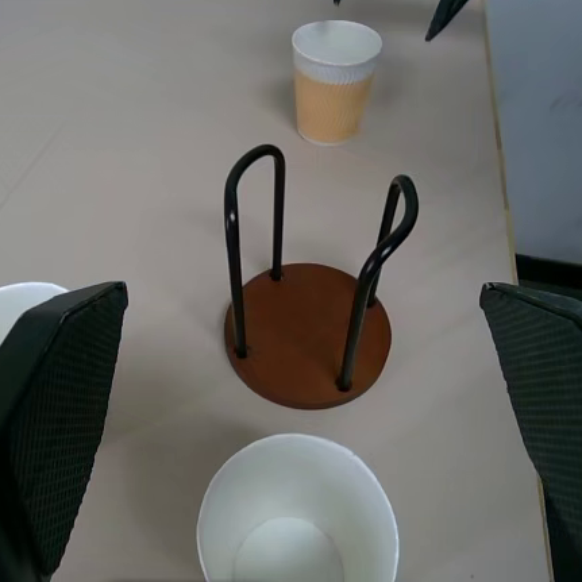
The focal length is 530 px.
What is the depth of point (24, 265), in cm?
38.3
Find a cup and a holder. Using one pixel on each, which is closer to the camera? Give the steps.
Cup: pixel (293, 511), depth ≈ 25.9 cm
Holder: pixel (318, 351), depth ≈ 32.1 cm
Comparison: 25.9 < 32.1
Answer: cup
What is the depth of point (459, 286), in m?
0.357
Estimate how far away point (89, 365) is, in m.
0.083
